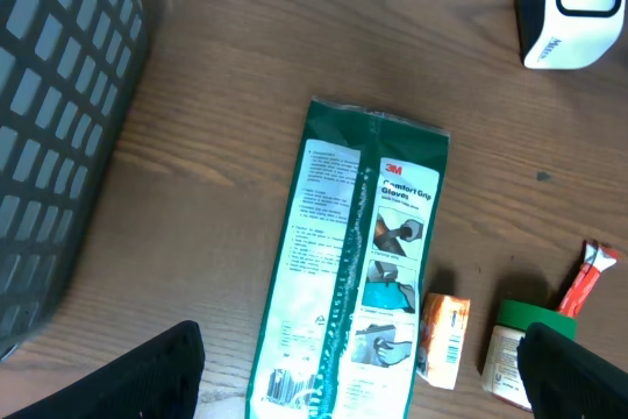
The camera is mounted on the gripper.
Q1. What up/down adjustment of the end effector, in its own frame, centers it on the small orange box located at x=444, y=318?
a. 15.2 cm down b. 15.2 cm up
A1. a. 15.2 cm down

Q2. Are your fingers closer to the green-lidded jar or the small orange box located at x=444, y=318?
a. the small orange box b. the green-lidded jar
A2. a. the small orange box

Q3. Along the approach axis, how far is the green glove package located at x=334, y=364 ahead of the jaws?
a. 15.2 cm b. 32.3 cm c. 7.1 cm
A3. a. 15.2 cm

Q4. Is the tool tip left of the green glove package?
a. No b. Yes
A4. a. No

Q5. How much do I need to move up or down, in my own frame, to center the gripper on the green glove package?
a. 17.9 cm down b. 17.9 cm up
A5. a. 17.9 cm down

